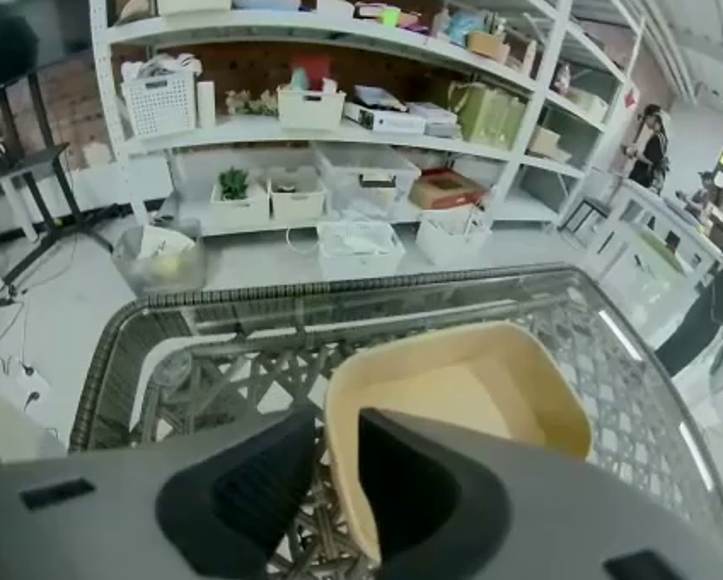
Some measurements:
(1) How far does the spot at 464,229 lie from the point of view of this shot (metres)? Leave out the unit.
Solution: 1.5
(2) So how far away from us is the spot at 546,139 in this picture (metres)? Leave out the unit.
Solution: 1.3
(3) Say the depth of the spot at 299,188. I need it in metres. Leave out the unit.
Solution: 1.3
(4) Figure out whether the spot at 423,144 or the spot at 335,149 is nearer the camera.
Solution: spot at 423,144
(5) depth from camera for the spot at 391,70
I need it in metres. Leave out the unit.
Solution: 1.3
(6) The spot at 391,70 is how far from the spot at 546,139 (metres)? Leave out the unit.
Solution: 1.0
(7) Can you tell how far the spot at 560,179 is from the camera (metres)? Leave out the unit.
Solution: 1.9
(8) What's the 3D distance the spot at 299,188 to the spot at 423,144 (metres)? Leave out the unit.
Solution: 0.7
